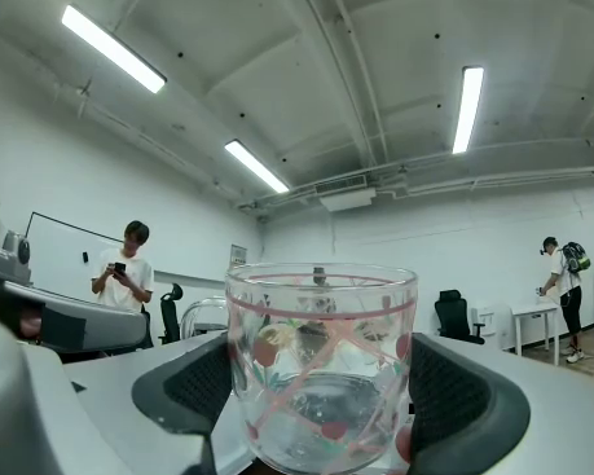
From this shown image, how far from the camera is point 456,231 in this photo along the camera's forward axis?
2663 mm

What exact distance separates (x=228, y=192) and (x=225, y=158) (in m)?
0.613

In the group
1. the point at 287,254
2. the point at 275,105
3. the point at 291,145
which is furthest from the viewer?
the point at 287,254

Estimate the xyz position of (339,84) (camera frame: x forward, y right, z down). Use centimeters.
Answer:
(189.4, 44.2, -176.6)

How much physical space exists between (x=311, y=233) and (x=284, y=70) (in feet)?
9.721

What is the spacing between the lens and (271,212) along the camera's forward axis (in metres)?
4.792

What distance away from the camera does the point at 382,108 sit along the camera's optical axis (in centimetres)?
232.3

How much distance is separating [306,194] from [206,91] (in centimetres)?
236.0

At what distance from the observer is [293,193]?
12.767 ft

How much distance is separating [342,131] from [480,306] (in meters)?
3.510

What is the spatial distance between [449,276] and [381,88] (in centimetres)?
299.0

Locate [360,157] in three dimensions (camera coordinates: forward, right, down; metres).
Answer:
(3.092, 1.056, -1.384)

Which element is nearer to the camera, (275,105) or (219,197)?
(275,105)

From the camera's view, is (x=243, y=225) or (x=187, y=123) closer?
(x=187, y=123)

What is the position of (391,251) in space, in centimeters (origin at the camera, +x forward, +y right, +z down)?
(318.5, 165.9, 24.8)

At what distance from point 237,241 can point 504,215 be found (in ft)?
16.827

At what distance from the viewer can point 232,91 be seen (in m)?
2.121

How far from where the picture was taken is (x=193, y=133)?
2.604 meters

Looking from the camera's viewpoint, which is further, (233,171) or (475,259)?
(233,171)

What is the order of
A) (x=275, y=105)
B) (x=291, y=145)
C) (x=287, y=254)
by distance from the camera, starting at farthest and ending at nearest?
(x=287, y=254) → (x=291, y=145) → (x=275, y=105)

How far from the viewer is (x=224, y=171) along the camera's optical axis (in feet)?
11.133

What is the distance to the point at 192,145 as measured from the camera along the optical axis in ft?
9.219

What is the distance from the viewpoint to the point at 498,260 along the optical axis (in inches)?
84.91
